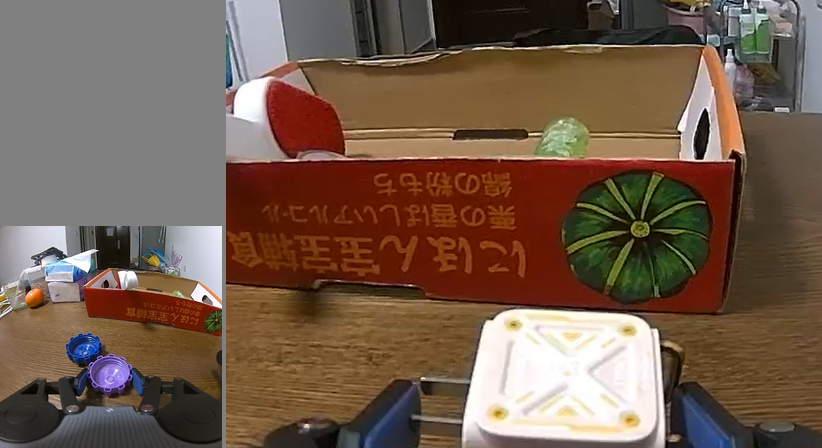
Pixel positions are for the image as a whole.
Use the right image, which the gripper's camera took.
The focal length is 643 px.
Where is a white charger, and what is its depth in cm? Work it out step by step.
Pixel: (568, 410)
Endpoints: (466, 405), (668, 422)
Span in pixels = √((668 - 466)² + (422 - 405)²) = 203 px
True span ≈ 3.9 cm
Distance = focal length × true span / span in pixels = 643 × 3.9 / 203 = 12.4 cm
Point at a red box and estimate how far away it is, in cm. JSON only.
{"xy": [425, 237], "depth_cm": 27.3}
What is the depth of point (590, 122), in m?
0.47
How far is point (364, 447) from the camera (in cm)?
9.9
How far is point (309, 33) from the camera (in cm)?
278.2
